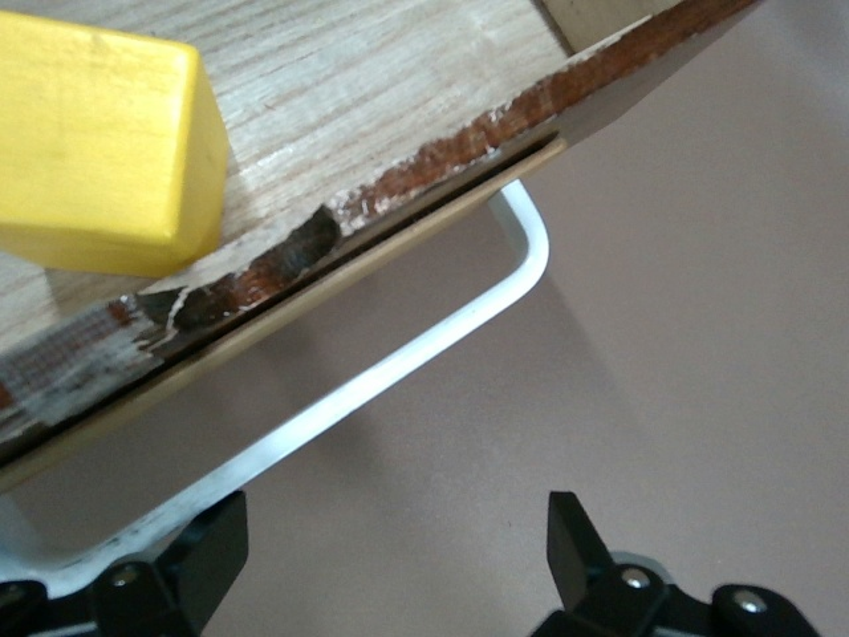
Compared with the jaws, the yellow block is off to the left.
By my estimate, the yellow block is 4.5 inches from the camera.
To grasp the handle, the jaws have to slide left.
From the hand camera's perspective, the yellow block is offset from the gripper centerline by 4.3 inches up.
